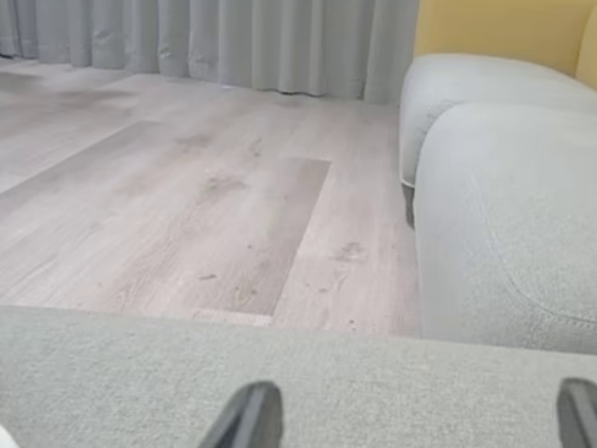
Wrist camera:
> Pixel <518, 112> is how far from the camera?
1.350 m
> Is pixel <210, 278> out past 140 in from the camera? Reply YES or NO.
NO
